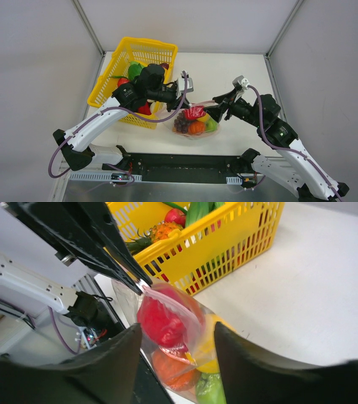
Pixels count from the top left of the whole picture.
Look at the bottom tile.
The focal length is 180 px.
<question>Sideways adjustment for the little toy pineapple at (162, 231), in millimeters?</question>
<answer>38 millimeters to the left, roughly.</answer>
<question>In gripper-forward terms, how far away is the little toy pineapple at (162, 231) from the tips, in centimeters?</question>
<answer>About 38.5 centimeters, forward only.</answer>
